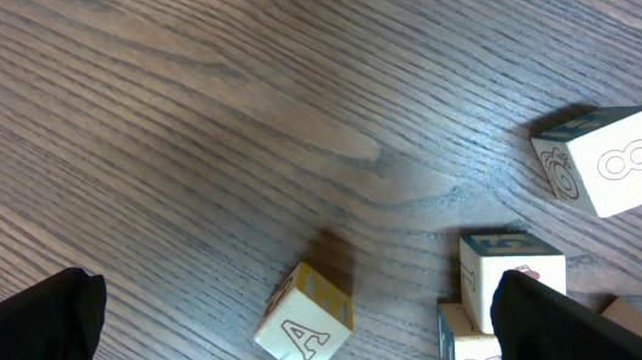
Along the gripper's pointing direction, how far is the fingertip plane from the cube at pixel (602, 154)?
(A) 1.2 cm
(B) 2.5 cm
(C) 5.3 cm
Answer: C
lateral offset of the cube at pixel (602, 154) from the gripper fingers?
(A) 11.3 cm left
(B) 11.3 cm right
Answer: B
